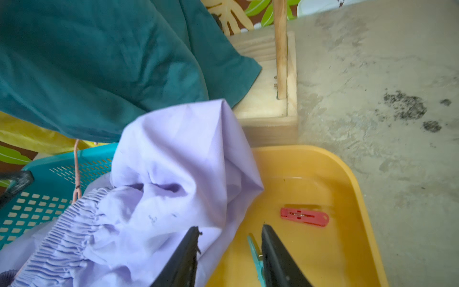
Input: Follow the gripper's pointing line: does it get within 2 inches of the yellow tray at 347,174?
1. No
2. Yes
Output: 1.
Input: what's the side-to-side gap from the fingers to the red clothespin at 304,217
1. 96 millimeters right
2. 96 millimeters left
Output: 1.
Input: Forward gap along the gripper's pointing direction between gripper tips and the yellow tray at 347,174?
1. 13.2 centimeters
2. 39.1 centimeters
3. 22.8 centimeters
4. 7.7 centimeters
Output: 4.
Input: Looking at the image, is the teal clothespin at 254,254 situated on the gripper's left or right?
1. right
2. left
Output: 1.
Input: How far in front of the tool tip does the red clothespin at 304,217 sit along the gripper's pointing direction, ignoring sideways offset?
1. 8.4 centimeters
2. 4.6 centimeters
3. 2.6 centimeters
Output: 1.
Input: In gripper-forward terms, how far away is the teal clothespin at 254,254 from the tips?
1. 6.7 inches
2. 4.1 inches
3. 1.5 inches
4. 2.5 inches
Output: 4.
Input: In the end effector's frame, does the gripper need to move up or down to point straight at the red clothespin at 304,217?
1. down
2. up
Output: 1.
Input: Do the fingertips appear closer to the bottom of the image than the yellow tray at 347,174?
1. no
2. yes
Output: 2.
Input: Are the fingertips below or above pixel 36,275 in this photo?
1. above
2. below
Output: 1.
